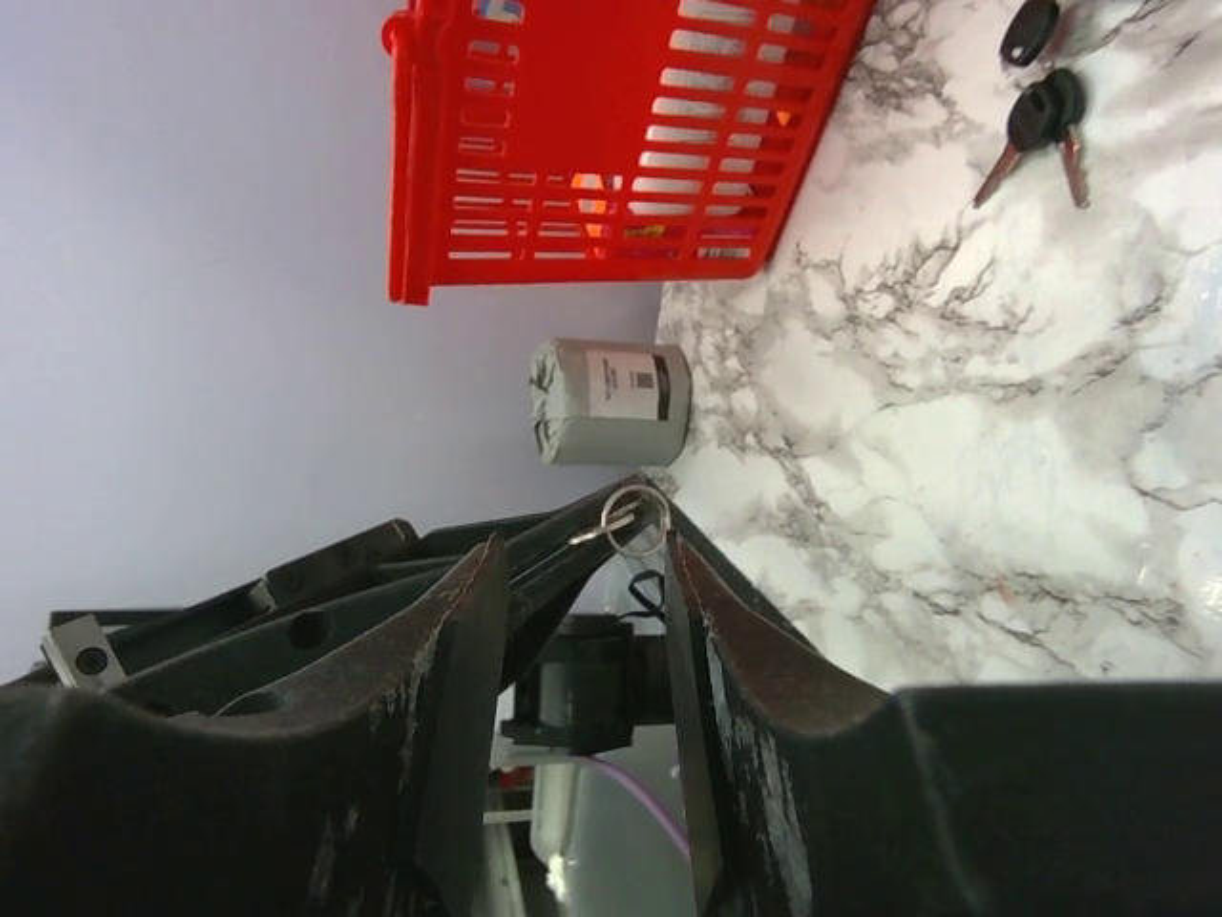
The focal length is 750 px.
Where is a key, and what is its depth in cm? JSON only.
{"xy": [1033, 125], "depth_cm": 27.9}
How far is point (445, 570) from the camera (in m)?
0.17
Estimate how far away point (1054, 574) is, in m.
0.28
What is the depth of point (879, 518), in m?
0.38
